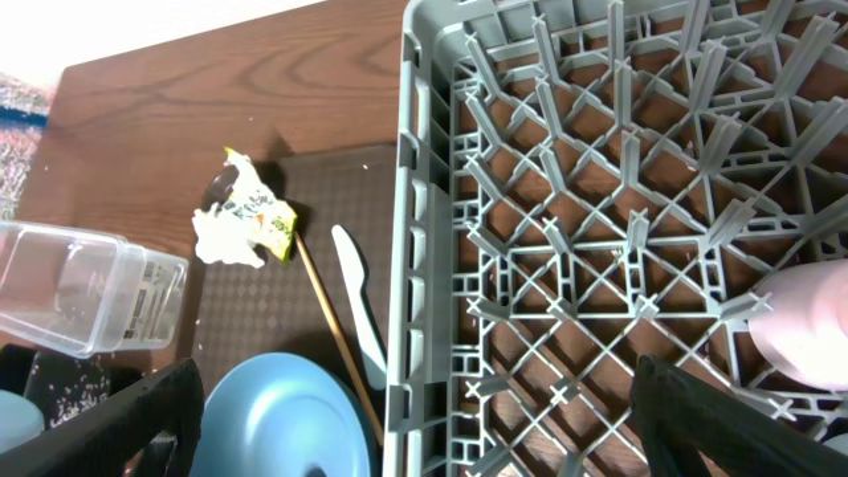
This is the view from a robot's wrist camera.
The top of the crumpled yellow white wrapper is 1.1 inches above the table.
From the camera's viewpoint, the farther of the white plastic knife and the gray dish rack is the white plastic knife.
